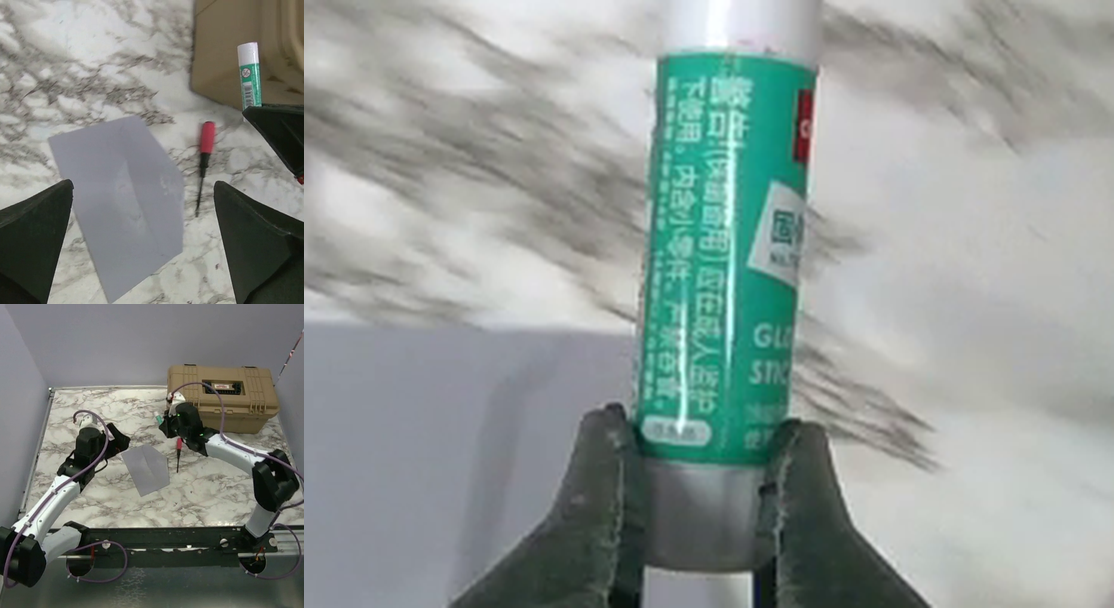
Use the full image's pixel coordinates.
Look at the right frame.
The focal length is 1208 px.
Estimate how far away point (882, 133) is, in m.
0.308
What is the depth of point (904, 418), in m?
0.291
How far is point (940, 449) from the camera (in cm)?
28.8
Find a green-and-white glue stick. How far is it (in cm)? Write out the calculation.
Position in the image: (732, 210)
Edges: (648, 218), (806, 230)
Size in the image = √((806 - 648)² + (230 - 218)²) = 158 px
Real size ≈ 1.8 cm
Distance from the camera = focal length × real size / size in the image = 1208 × 1.8 / 158 = 13.8 cm
